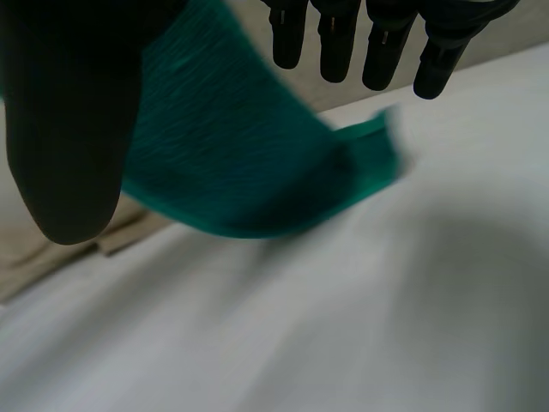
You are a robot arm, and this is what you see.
> Which of the beige garment at 51,258 and the point at 351,245 is the camera farther from?
The beige garment at 51,258.
> How far is the beige garment at 51,258 to the point at 511,236? In m, please.
0.511 m.
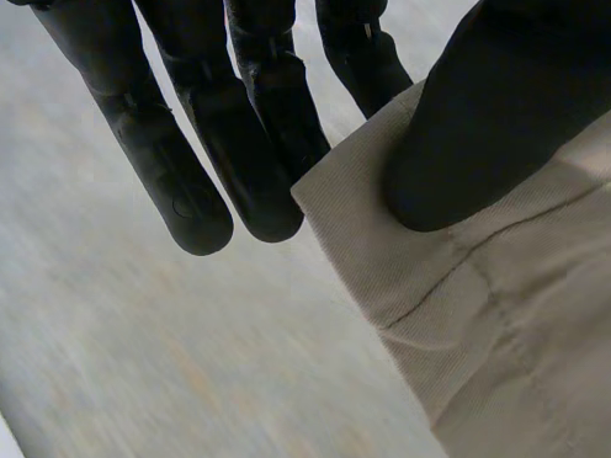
> Which of the point at 334,102 and the point at 170,447 is the camera farther from?
The point at 334,102.
> How far is the point at 170,447 to the point at 93,411? In m, please.
0.113 m.
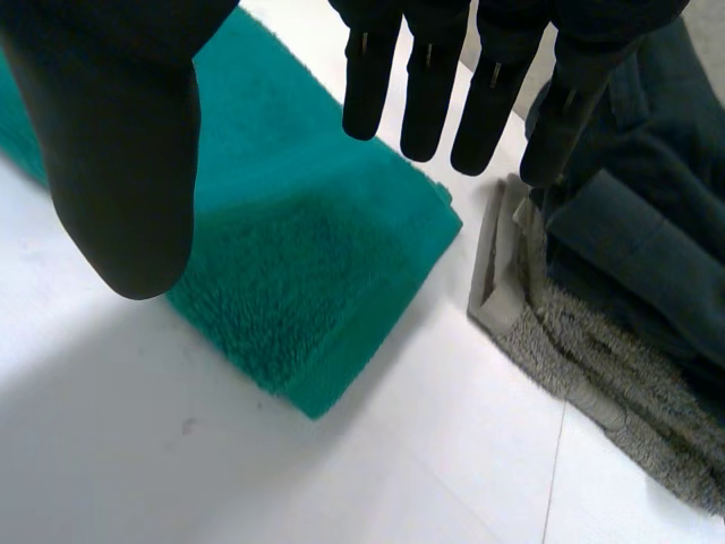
> Which of the point at 241,45 and the point at 211,111 is the camera farther from?
The point at 241,45.
> How far is the point at 241,45 to the grey towel at 611,385? In m, please.
0.293 m.
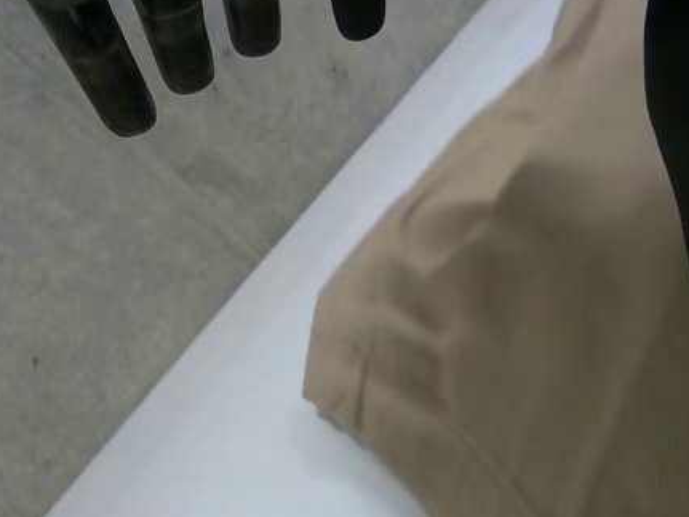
> Which of the point at 317,474 and the point at 155,274 is the camera farther from?
The point at 155,274.
> How far is the point at 280,463 to the point at 99,218? In m, please.
0.383 m.
